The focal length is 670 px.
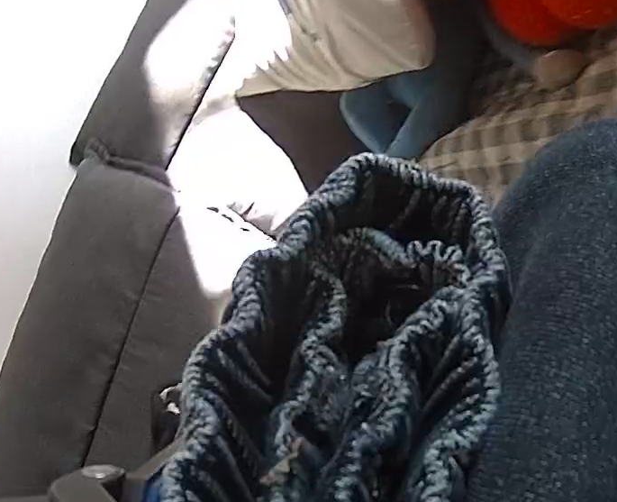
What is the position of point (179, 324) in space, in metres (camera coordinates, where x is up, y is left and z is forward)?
(-0.086, 0.156, 0.791)

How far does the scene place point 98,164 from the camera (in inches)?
37.07

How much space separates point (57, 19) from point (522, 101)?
825 millimetres

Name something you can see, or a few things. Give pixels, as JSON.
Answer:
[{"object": "doubled trouser leg", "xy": [581, 312]}, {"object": "bunched elastic waistband", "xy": [356, 312]}]

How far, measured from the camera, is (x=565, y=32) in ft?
1.55

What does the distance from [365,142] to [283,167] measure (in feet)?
0.40

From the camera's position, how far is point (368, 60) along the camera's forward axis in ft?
1.92

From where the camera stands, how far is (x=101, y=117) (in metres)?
0.97

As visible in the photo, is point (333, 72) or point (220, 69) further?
point (220, 69)

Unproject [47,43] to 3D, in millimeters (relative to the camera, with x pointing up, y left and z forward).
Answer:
(347, 446, 1028)

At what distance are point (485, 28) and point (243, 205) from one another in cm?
37.8

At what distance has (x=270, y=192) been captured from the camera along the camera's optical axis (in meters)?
0.83

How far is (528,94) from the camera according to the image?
1.818 ft

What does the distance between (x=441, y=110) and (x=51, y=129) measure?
673 mm

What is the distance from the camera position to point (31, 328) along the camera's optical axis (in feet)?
2.92

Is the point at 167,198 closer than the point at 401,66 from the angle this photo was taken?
No

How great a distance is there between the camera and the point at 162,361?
79.2 centimetres
